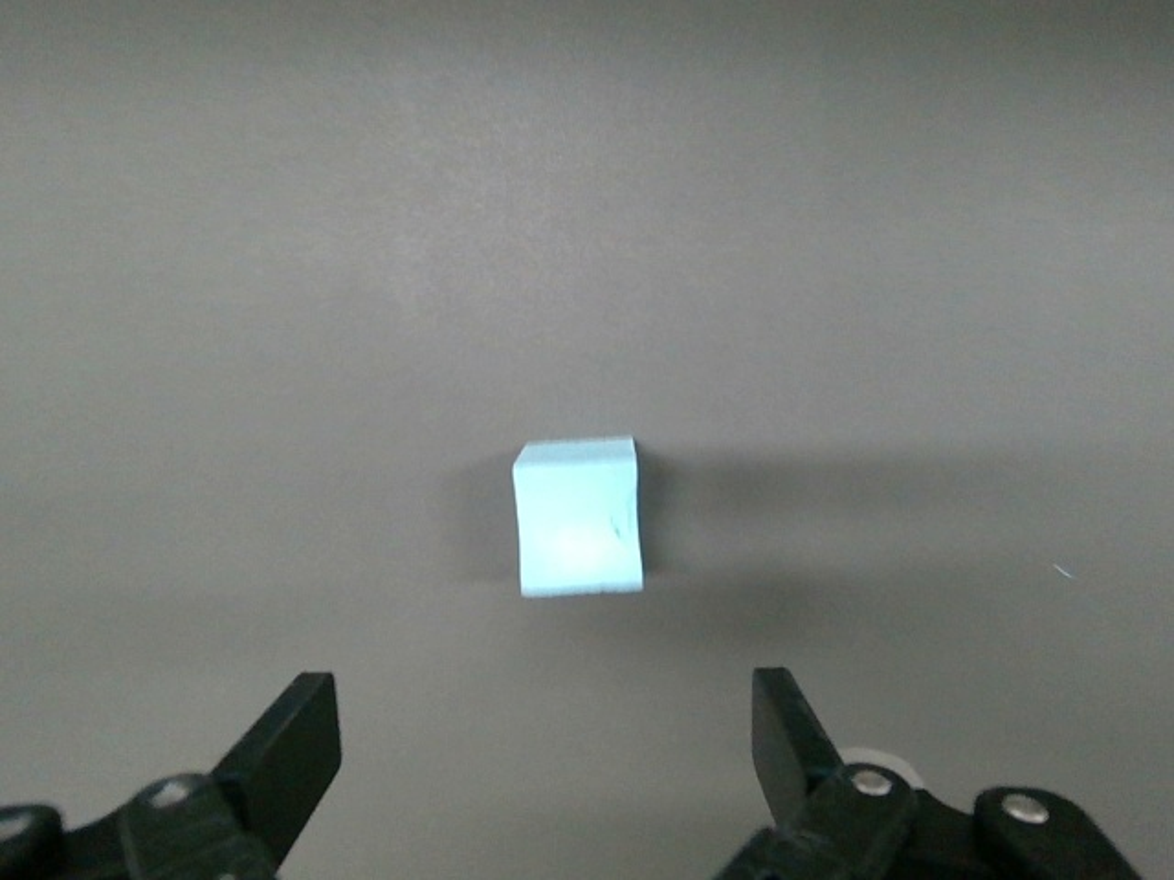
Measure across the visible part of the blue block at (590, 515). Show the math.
Physical span ≈ 5.4 cm
Opposite edges: (518, 520), (637, 513)
Apparent span = √((637 − 518)² + (520 − 513)²) = 119 px
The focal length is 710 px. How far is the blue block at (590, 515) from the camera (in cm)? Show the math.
Distance = focal length × physical span ÷ apparent span = 710 × 5.4 ÷ 119 = 32.2 cm
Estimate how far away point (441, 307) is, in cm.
36.8
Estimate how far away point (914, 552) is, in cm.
38.1
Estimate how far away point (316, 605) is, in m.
0.396
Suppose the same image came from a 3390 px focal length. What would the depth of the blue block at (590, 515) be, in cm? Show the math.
Distance = focal length × physical span ÷ apparent span = 3390 × 5.4 ÷ 119 = 153.8 cm
